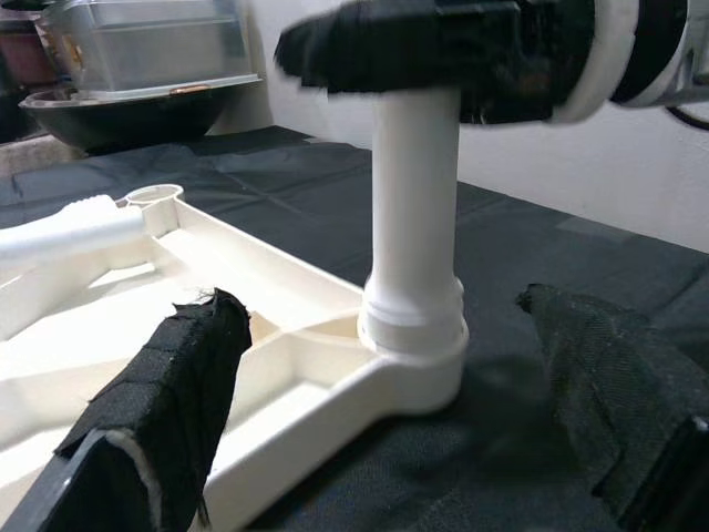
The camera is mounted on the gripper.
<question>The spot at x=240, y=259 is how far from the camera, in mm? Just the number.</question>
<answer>368</answer>
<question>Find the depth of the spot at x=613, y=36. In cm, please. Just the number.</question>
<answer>15</answer>
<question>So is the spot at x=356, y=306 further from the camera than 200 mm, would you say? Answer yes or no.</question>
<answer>yes</answer>
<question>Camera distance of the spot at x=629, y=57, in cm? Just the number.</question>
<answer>16</answer>
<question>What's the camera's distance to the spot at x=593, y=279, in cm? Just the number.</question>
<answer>34</answer>
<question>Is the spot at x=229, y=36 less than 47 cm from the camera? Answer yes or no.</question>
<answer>no</answer>
